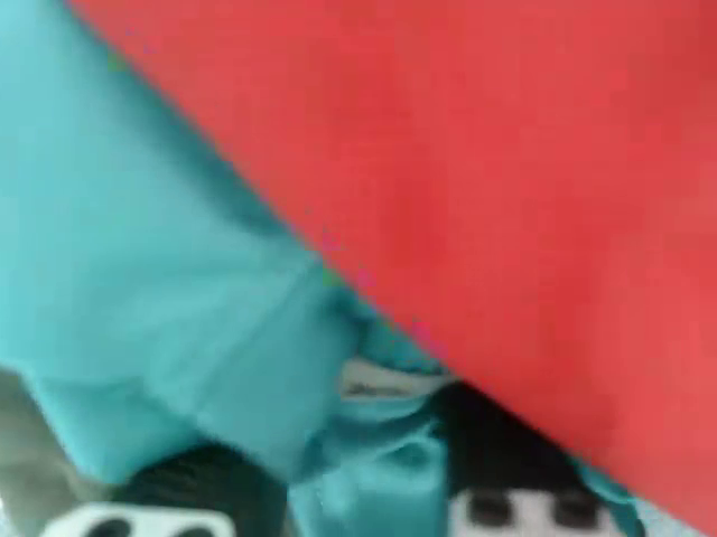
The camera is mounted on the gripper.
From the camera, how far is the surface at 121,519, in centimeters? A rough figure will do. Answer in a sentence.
It's roughly 7 centimetres from the lens.
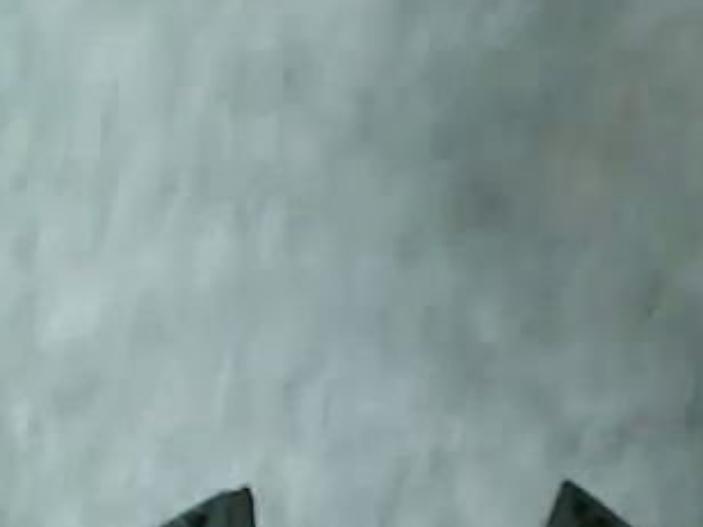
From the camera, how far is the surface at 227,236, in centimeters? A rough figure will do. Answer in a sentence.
It's roughly 23 centimetres from the lens.
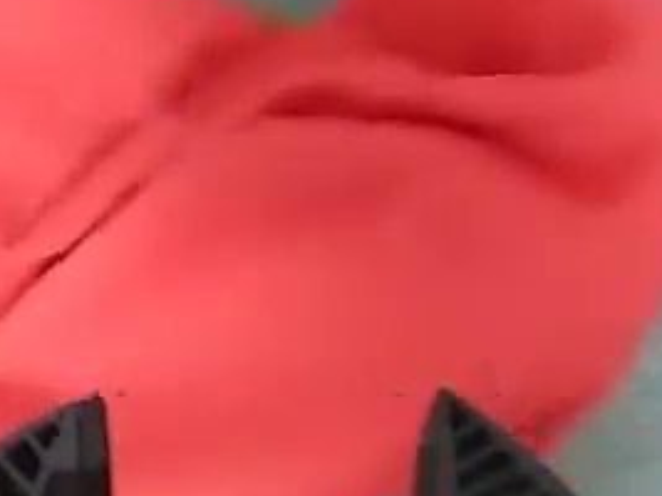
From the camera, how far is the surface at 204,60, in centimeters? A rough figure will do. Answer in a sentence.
It's roughly 27 centimetres from the lens.
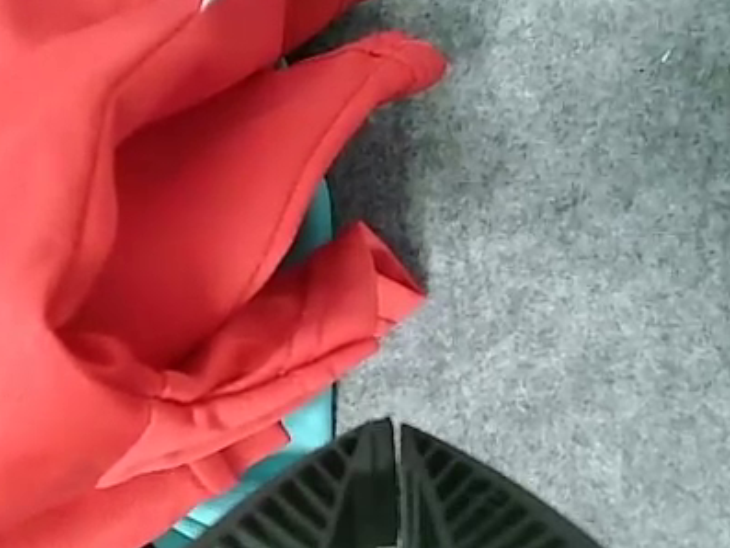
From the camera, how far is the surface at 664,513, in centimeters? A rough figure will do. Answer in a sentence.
It's roughly 23 centimetres from the lens.
